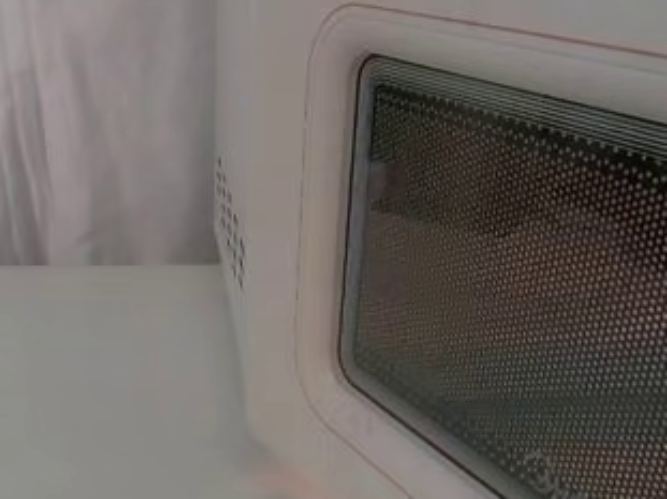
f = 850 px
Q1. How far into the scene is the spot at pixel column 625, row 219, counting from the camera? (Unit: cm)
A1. 21.1 centimeters.

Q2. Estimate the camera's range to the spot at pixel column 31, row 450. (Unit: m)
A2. 0.398 meters.

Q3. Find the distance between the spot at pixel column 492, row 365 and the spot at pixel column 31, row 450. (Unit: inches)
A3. 9.7 inches.

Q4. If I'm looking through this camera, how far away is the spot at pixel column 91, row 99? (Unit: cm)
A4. 64.5 centimeters.

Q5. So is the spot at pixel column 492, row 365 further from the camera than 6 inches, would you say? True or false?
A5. True.

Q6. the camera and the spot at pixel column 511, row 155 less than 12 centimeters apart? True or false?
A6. False.

